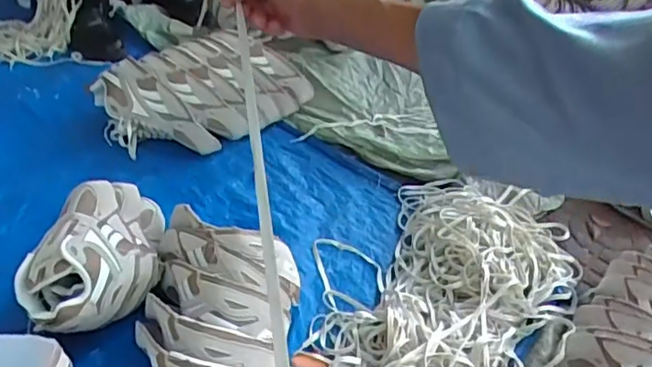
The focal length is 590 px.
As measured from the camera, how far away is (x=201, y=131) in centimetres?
113.7

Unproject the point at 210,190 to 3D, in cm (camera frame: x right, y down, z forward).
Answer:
(-21.7, 1.3, 110.7)

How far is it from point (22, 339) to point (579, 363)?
72.7 centimetres

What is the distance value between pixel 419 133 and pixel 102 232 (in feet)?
2.54

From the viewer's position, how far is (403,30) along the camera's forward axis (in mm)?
486

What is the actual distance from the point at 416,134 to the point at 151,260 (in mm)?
717

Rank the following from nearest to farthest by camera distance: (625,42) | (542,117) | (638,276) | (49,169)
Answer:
(625,42) < (542,117) < (638,276) < (49,169)

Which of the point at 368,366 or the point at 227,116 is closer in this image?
the point at 368,366

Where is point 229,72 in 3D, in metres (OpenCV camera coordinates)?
(-0.187, -0.214, 1.138)

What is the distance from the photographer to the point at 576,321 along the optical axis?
2.968 ft

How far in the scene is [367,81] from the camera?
1.46 m

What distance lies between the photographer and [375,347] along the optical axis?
87.4cm

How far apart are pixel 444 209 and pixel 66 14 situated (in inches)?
39.26

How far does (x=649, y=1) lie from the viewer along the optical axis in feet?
6.17

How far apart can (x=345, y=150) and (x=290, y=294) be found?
0.49 m

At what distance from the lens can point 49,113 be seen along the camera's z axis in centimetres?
120.7

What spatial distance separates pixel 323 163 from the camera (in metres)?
1.22

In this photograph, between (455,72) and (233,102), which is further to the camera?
(233,102)

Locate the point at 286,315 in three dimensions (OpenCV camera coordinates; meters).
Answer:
(-0.053, 0.178, 0.794)

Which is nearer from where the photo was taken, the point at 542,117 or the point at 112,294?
the point at 542,117

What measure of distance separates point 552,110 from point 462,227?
0.65 m

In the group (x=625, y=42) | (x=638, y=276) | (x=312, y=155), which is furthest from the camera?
(x=312, y=155)

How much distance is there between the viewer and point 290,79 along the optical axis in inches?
50.14
